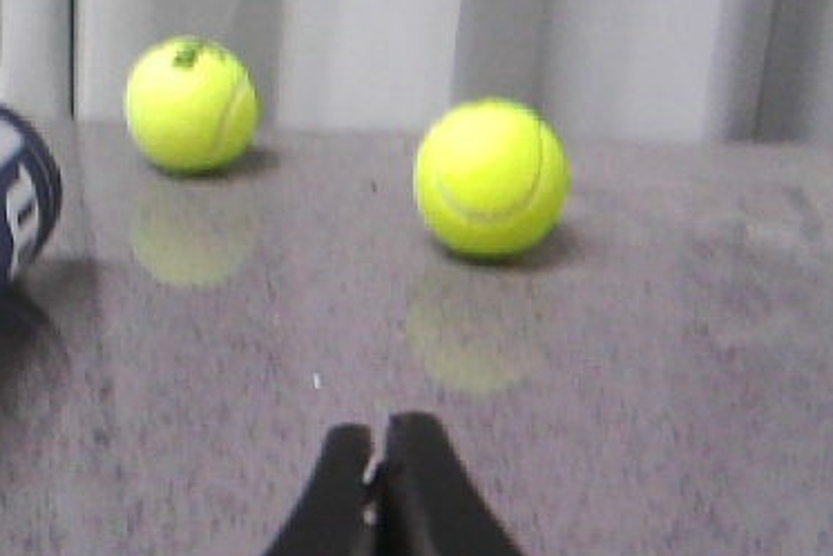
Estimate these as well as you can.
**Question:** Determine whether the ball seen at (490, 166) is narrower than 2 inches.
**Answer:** no

